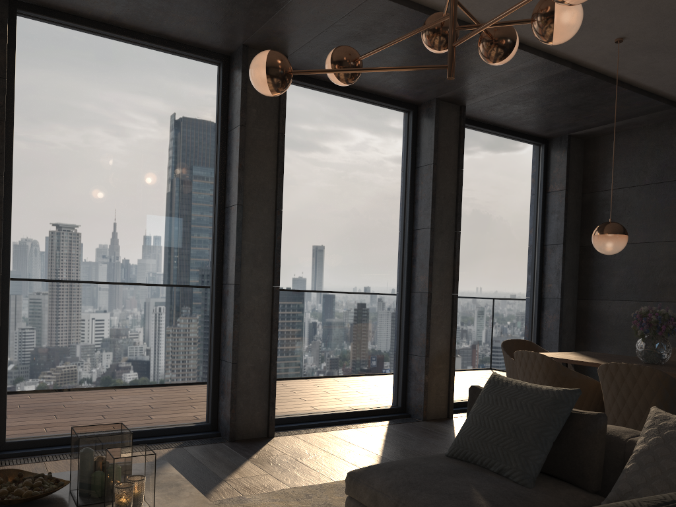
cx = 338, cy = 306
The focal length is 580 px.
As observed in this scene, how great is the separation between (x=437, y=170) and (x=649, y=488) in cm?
387

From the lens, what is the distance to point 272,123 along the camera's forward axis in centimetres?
456

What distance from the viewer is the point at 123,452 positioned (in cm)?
223

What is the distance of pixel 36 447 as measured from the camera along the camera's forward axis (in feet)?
13.0

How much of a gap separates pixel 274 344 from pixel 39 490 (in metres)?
2.51

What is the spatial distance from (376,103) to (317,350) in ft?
7.67

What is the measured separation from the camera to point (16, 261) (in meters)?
3.90

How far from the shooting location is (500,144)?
6.28m

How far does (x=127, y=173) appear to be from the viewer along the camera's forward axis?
4261 millimetres

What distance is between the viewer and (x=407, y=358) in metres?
5.66

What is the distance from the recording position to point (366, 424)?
5222mm

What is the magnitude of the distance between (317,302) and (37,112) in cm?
255

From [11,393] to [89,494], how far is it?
2.12 meters

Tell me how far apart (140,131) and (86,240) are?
90cm

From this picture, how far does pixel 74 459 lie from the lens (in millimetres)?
2256

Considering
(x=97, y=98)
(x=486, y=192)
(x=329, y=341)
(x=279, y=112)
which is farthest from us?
(x=486, y=192)

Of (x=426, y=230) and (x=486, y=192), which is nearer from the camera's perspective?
(x=426, y=230)

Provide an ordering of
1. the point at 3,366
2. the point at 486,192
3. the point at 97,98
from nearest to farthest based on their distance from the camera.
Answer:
1. the point at 3,366
2. the point at 97,98
3. the point at 486,192

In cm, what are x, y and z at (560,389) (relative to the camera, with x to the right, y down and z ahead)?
(100, 37, 260)

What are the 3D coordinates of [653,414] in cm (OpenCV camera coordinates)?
(128, 43, 236)

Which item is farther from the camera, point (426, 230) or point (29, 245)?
point (426, 230)

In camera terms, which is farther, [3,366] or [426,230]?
[426,230]

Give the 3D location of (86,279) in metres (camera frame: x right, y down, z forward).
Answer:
(-1.79, -0.19, 4.14)
